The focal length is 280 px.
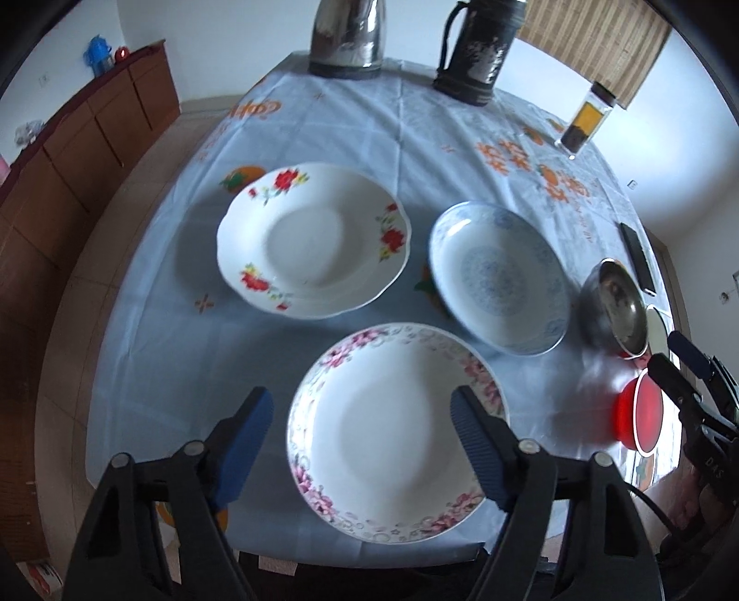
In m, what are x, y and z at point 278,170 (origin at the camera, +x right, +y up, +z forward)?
(-0.088, 0.153, 0.261)

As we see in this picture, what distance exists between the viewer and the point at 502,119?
0.44m

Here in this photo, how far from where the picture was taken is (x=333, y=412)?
8.26 inches

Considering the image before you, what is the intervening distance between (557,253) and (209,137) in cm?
53.1

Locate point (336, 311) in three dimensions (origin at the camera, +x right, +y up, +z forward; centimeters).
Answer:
(-1.9, 0.4, 21.5)

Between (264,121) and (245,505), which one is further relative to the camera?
(264,121)

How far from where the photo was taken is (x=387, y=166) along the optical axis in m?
0.32

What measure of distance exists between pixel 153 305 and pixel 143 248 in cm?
8.0

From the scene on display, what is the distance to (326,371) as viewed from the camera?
20.7 cm

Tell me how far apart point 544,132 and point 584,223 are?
0.31 m

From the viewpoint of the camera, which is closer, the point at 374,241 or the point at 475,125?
the point at 374,241

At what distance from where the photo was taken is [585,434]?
9.02 inches

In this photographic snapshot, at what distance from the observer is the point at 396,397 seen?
0.22 meters

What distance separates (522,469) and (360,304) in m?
0.17

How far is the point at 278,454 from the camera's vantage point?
19.9 centimetres

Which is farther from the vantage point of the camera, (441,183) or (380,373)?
(441,183)

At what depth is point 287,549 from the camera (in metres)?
0.17

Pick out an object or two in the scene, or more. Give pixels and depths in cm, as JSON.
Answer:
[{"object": "worktop", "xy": [153, 352], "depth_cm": 21.1}, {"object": "pink-flowered plate", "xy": [393, 435], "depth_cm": 21.2}, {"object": "red-flowered plate", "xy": [314, 240], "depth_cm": 26.6}]
